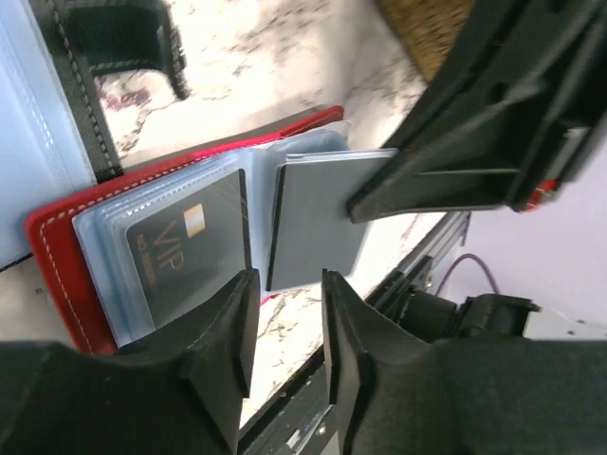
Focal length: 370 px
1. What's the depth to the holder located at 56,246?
10.4 cm
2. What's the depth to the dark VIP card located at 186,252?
13.8 cm
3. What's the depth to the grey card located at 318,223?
18.5 cm
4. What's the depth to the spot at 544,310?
37.7 cm
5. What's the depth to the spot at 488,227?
67.4 cm
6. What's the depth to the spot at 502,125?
16.7 cm
